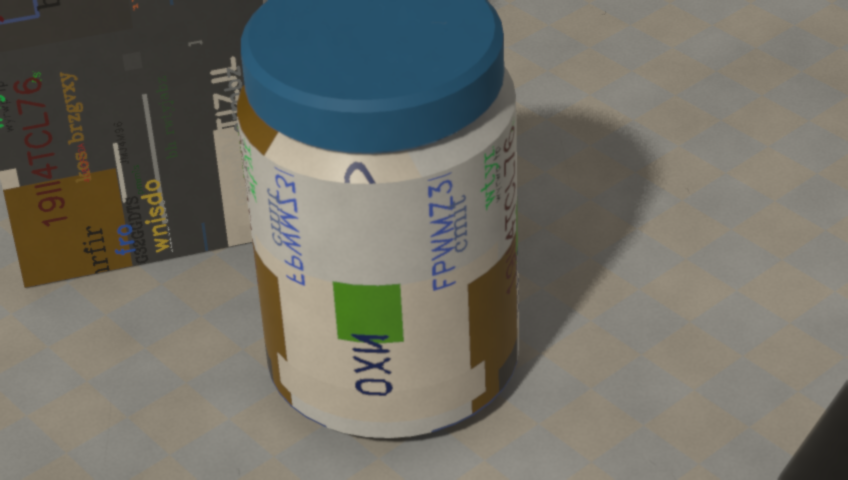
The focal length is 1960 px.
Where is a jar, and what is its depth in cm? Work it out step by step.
Pixel: (382, 208)
Opposite edges: (250, 220), (517, 216)
Size in the image = sqrt((517 - 250)^2 + (220 - 216)^2) = 267 px
Physical size: about 6.6 cm
Depth = focal length * physical size / size in the image = 1960 * 6.6 / 267 = 48.4 cm
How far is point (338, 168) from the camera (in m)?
0.450
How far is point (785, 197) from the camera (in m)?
0.579
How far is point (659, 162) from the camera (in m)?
0.595
